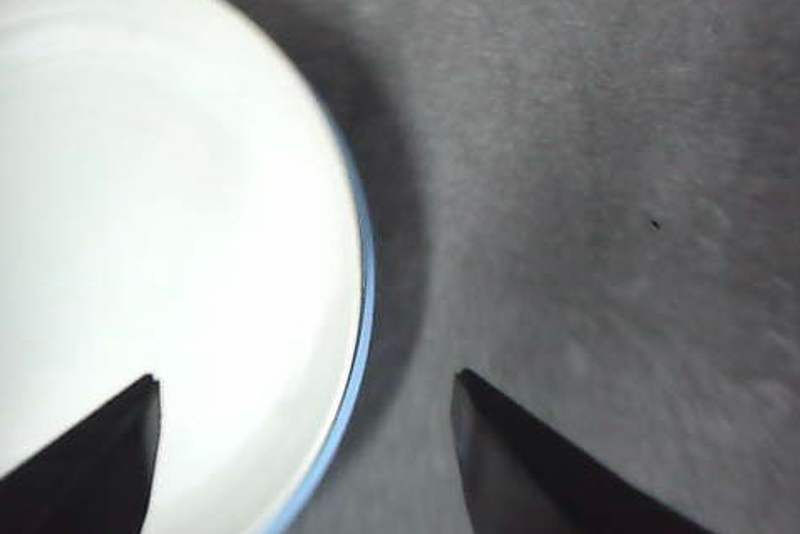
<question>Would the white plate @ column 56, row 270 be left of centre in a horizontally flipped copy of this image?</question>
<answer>no</answer>
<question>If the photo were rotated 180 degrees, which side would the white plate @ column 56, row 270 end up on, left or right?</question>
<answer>right</answer>
